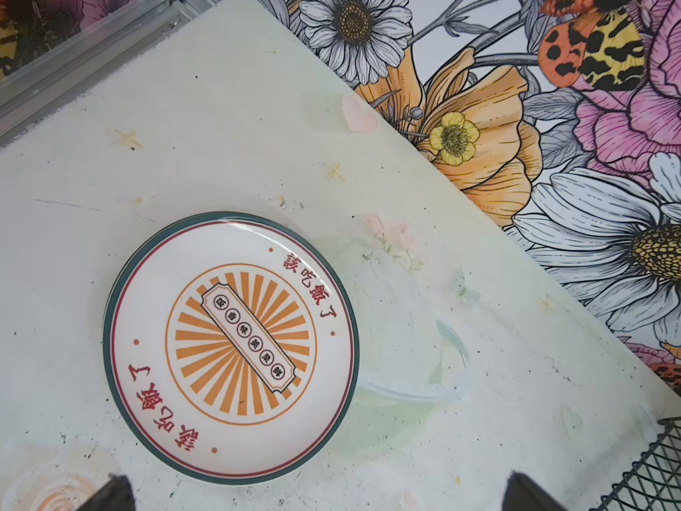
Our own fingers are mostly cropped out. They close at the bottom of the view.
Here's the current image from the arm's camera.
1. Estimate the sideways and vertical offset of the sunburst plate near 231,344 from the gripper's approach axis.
0.062 metres left and 0.070 metres down.
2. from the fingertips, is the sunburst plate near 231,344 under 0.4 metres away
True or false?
True.
